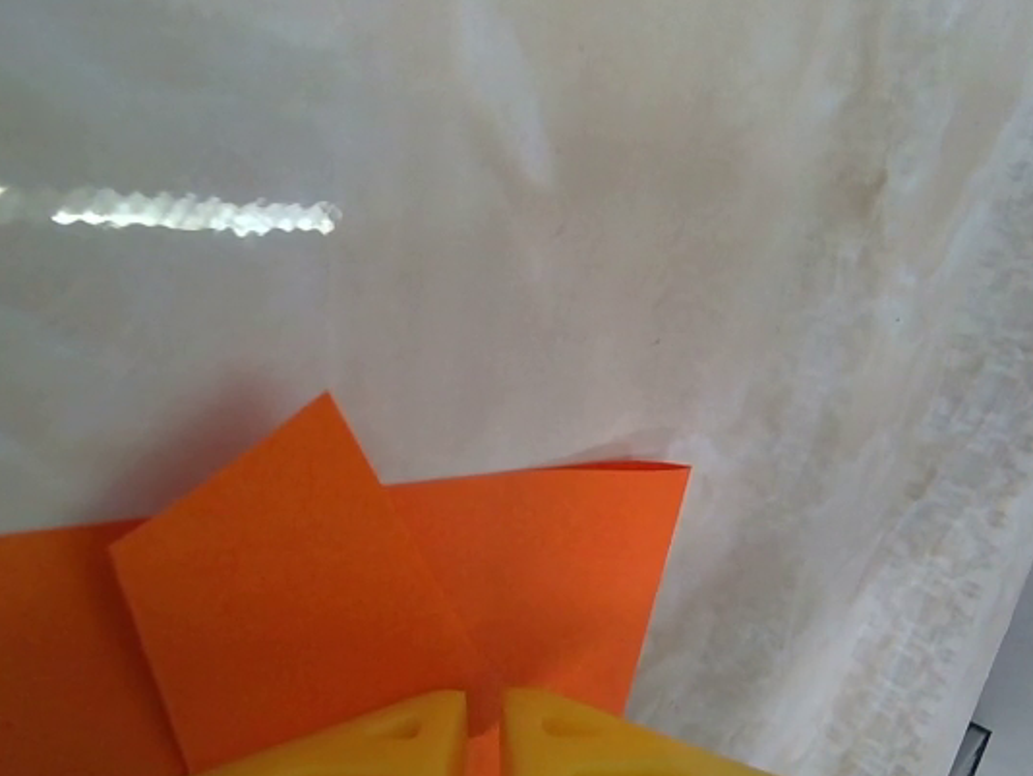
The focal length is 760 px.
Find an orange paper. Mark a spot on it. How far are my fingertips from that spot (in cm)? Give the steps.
Where the fingertips would meet: at (479, 721), depth ≈ 9.4 cm
Orange paper: at (289, 606), depth ≈ 6.9 cm
Forward = object depth − fingertip depth = 6.9 − 9.4 = -2.5 cm
Right of the fingertips ≈ -1.7 cm
Down from the fingertips ≈ -2.0 cm
Total distance = √(forward² + right² + down²) = √((-2.5)² + (-1.7)² + (-2.0)²) = 3.6 cm
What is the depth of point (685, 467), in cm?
11.0
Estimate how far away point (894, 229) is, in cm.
14.0
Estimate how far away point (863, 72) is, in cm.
11.2
